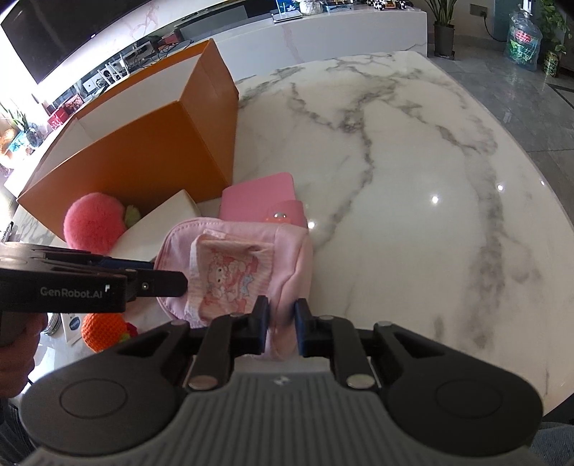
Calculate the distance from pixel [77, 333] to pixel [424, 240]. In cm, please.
36.9

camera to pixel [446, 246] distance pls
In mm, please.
190

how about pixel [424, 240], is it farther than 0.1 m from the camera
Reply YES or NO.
YES

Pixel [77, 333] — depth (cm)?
23.1

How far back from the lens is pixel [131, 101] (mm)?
351

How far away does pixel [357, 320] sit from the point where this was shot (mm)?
181

